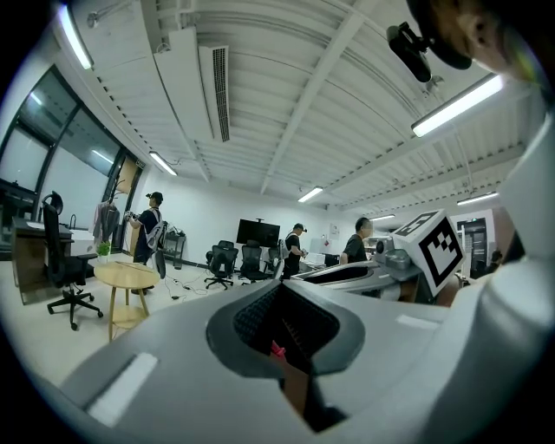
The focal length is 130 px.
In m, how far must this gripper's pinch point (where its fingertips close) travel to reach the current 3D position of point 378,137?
2.461

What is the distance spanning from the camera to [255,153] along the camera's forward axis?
8.420 ft

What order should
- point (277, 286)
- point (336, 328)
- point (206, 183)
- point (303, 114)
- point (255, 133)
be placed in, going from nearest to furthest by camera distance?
1. point (336, 328)
2. point (277, 286)
3. point (303, 114)
4. point (255, 133)
5. point (206, 183)

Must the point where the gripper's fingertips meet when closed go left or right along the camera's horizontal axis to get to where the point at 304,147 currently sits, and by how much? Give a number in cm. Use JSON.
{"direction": "right", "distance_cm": 43.6}

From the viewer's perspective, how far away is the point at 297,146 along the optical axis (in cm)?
219.8

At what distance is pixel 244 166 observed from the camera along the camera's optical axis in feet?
9.941

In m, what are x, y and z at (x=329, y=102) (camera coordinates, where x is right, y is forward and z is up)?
(0.637, 1.336, 1.452)

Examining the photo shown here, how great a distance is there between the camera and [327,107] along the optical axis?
1.412 meters

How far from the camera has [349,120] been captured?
1491mm

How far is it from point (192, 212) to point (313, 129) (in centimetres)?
365.4

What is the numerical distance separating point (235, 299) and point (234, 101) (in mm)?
2369

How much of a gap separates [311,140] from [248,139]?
46.09 inches

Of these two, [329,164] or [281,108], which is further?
[329,164]

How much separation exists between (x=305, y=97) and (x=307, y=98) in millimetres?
25

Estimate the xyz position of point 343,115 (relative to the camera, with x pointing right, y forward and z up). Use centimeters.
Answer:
(88.4, 145.5, 136.6)

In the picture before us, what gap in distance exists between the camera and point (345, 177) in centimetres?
269.6

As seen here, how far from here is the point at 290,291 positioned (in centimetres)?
8.8

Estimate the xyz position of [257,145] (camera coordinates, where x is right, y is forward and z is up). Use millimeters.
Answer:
(-450, 2366, 1348)

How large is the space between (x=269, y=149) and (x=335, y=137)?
1251 mm

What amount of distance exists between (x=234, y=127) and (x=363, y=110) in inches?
80.90

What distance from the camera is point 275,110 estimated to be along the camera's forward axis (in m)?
1.638

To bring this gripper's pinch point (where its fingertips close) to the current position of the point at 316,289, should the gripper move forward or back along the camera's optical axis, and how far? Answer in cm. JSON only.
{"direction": "back", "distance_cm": 2.6}

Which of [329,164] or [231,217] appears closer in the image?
[329,164]

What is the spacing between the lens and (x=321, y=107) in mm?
1437

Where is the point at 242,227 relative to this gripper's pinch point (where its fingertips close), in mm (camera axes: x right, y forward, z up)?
(-1100, 3573, -341)

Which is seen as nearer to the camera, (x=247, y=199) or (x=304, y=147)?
(x=304, y=147)

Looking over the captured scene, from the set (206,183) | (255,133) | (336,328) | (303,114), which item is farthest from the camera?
(206,183)
